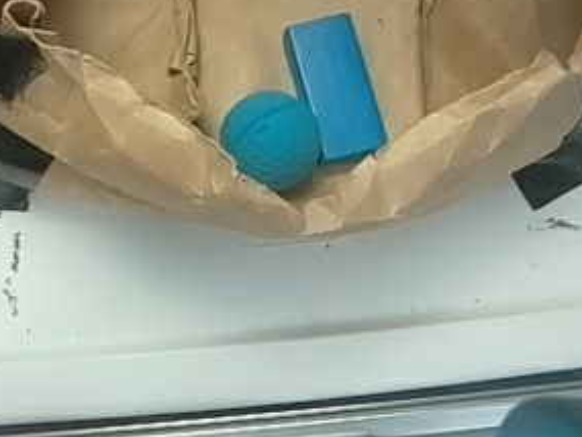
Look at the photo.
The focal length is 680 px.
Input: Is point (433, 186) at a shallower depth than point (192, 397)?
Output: Yes.
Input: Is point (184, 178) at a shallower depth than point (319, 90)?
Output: Yes.
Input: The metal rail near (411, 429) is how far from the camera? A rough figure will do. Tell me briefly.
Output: Looks like 29 cm.
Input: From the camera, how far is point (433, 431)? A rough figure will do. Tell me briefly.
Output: Approximately 29 cm.
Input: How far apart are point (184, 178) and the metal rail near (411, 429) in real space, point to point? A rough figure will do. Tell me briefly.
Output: Roughly 17 cm in a straight line.
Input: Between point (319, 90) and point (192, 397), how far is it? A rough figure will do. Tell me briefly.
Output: Roughly 14 cm in a straight line.
